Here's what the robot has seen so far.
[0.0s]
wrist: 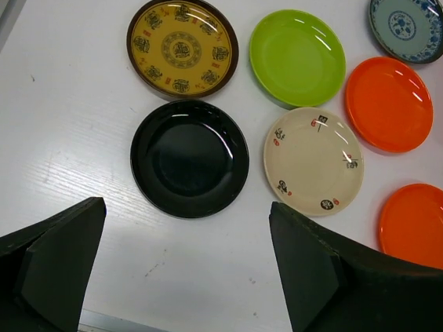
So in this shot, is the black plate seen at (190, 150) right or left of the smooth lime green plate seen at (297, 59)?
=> left
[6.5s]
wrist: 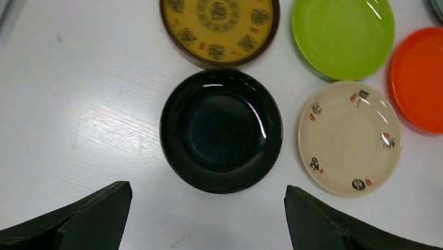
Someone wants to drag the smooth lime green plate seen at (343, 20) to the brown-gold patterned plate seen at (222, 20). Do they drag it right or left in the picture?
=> left
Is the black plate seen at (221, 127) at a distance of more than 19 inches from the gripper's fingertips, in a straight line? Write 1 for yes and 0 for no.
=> 0
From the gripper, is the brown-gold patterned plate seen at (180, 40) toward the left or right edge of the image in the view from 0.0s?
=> left
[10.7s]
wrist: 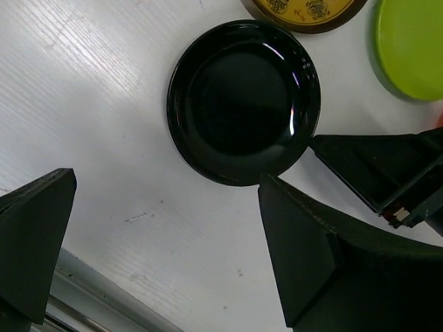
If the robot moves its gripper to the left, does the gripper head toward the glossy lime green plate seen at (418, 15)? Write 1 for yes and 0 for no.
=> 0
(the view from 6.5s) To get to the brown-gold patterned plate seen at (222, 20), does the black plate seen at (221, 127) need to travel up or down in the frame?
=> up
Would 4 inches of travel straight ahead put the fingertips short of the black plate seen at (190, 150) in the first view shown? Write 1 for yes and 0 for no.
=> 1
